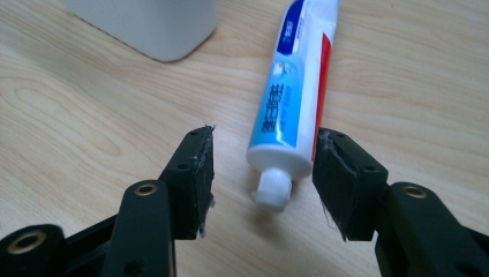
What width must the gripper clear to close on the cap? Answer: 1.7cm, roughly.
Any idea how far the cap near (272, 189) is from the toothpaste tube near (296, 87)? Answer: ~6.0cm
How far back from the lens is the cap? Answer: Approximately 12.4cm.
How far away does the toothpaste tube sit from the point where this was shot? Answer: Maybe 14.3cm.
